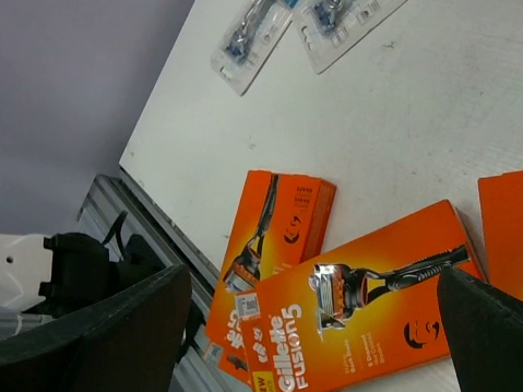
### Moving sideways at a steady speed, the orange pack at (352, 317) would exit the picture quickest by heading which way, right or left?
right

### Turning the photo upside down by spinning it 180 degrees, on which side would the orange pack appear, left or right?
left

